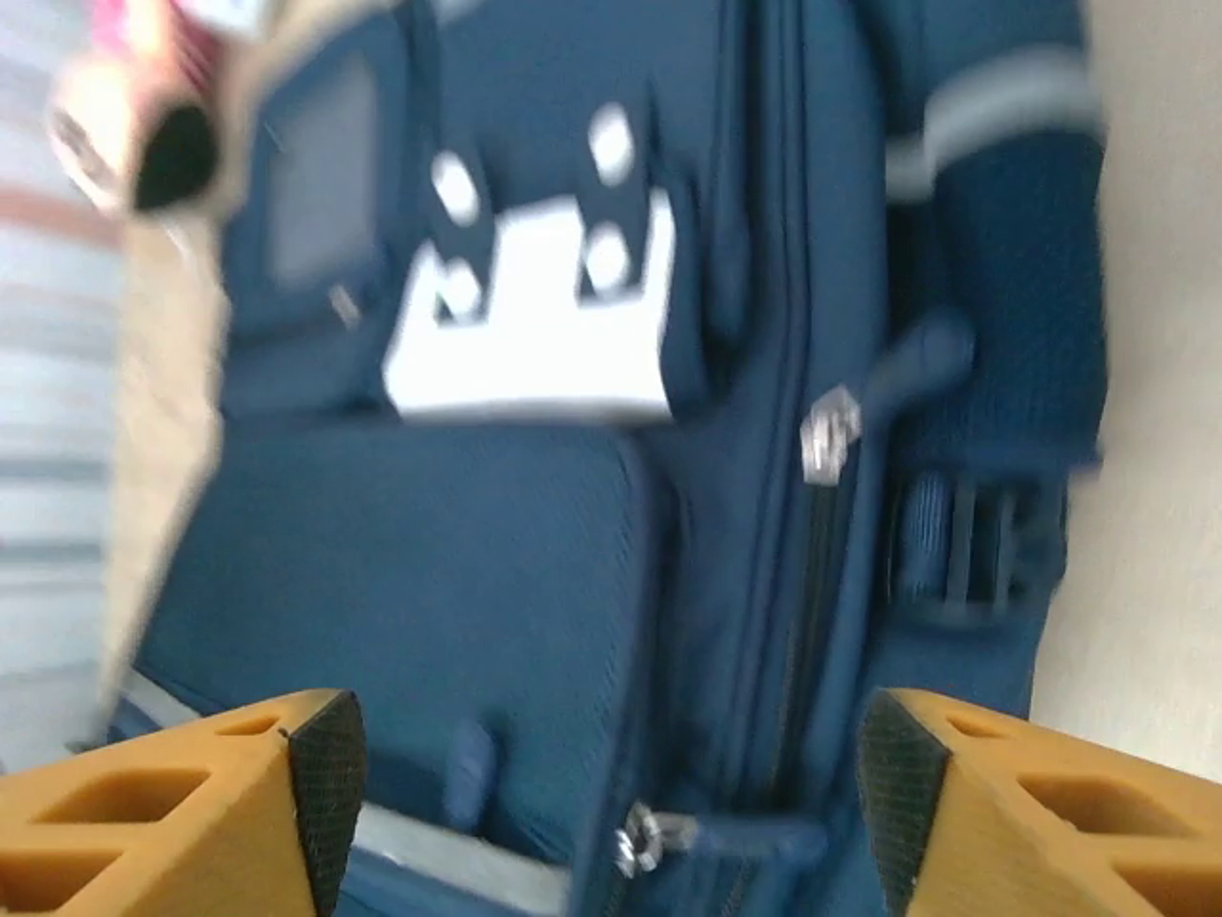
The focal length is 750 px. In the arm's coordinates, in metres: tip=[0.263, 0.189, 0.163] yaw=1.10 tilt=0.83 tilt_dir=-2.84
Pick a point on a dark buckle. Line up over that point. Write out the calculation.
Dark buckle: pixel (978, 545)
Where the gripper would land: (870, 636)
Gap right in the picture ≈ 0.020 m
Gap up in the picture ≈ 0.019 m
Picture right, in the arm's axes = (cos(yaw), sin(yaw)) = (cos(1.10), sin(1.10)) = (0.454, 0.891)
Picture up, in the arm's axes = (-sin(yaw), cos(yaw)) = (-0.891, 0.454)
Move = gap right × picture right + gap up × picture up = 0.020 × (0.454, 0.891) + 0.019 × (-0.891, 0.454) = (-0.008, 0.026) m
Goal = tip + move = (0.263, 0.189) + (-0.008, 0.026) = (0.255, 0.215) m
Length of the move = √((-0.008)² + 0.026²) = 0.027 m
Already lined up (within 0.02 m)? 0.027 ≥ 0.02, so no
